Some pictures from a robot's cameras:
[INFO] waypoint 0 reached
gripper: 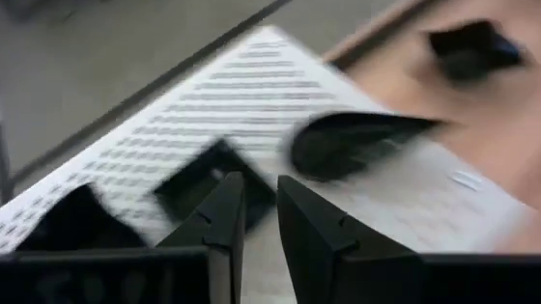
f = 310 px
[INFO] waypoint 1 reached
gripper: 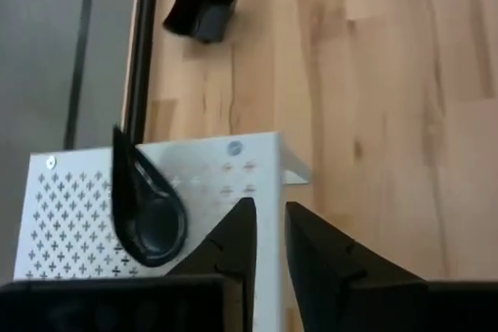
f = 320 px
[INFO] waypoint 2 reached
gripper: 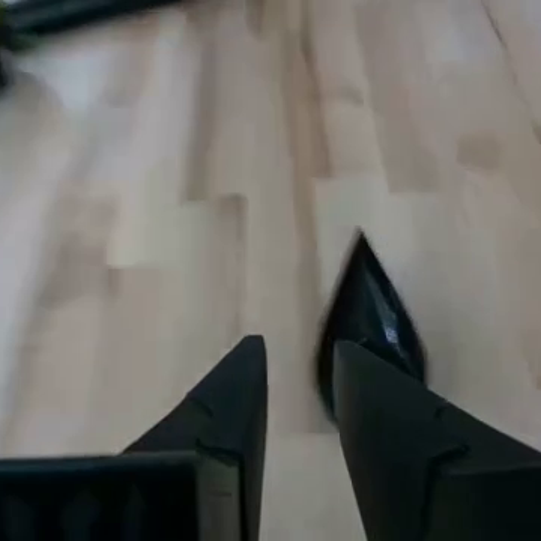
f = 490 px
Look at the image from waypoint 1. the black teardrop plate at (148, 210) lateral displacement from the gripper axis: 73mm to the left
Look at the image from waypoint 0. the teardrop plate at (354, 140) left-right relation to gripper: Right
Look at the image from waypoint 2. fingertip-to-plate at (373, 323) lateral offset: 39mm to the right
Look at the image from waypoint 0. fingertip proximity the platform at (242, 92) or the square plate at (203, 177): The square plate
